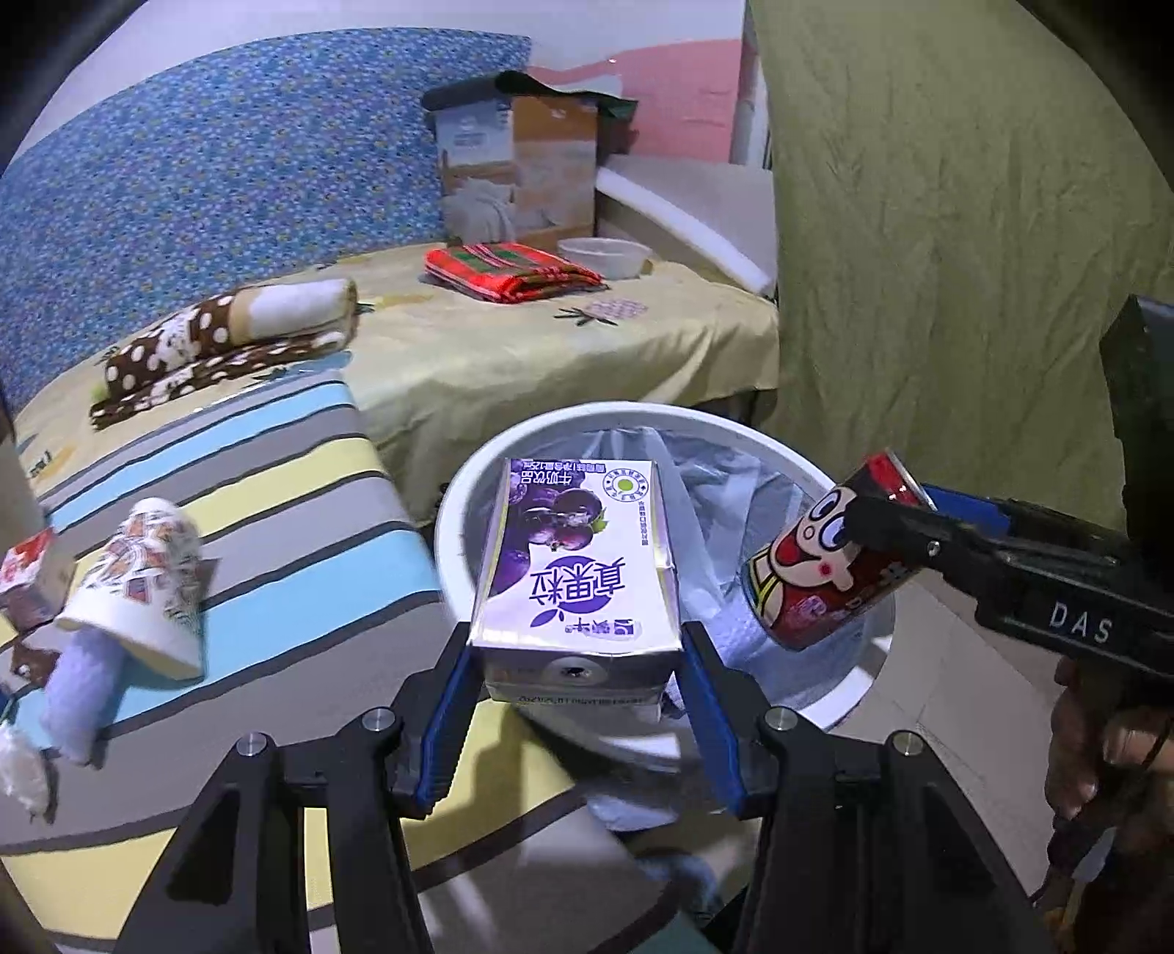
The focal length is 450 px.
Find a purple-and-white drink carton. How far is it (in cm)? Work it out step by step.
Pixel: (577, 617)
Edges: (480, 580), (677, 584)
Apparent span = √((677 − 480)² + (584 − 580)²) = 197 px
Actual span ≈ 5.0 cm
Distance from the camera = focal length × actual span ÷ apparent span = 450 × 5.0 ÷ 197 = 11.4 cm
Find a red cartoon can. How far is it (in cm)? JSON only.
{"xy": [805, 584], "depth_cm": 15.3}
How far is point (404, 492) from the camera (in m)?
0.531
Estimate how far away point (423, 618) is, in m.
0.175
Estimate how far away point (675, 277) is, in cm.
97.9
